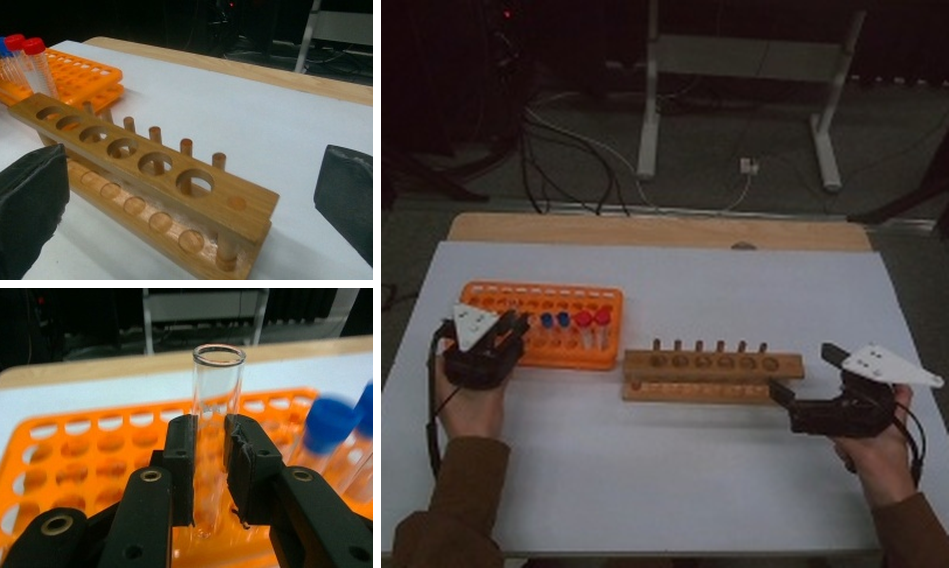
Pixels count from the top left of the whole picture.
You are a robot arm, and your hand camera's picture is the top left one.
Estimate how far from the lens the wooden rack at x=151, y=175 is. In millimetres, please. Roughly 159 millimetres.
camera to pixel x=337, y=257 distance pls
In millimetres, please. Maybe 205 millimetres.
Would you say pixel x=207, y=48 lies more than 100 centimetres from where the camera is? yes
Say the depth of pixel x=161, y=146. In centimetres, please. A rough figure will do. Depth: 18 centimetres.
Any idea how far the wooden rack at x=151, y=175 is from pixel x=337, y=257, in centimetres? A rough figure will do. I get 16 centimetres.
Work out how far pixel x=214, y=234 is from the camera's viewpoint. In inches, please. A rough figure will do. 8 inches.
